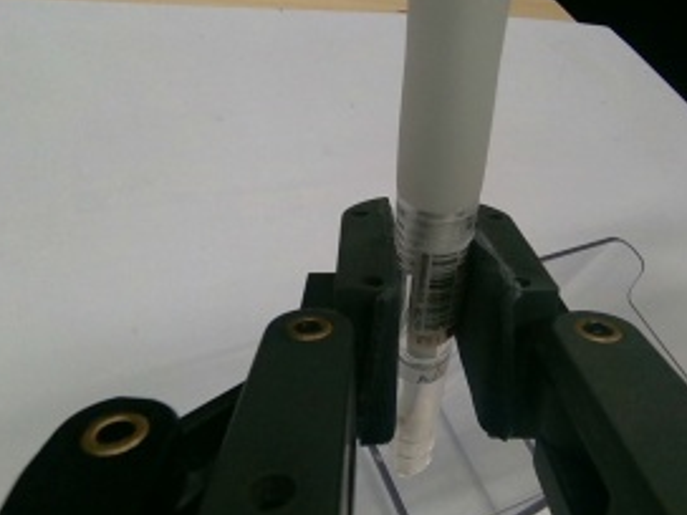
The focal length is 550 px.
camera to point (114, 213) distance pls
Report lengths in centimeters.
Roughly 26.0 centimeters from the viewpoint.
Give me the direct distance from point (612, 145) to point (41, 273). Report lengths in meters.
0.411 meters or so.
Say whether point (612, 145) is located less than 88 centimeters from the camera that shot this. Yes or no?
yes
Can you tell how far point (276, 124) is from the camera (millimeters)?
That's 324 millimeters.
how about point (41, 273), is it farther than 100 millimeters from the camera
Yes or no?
yes
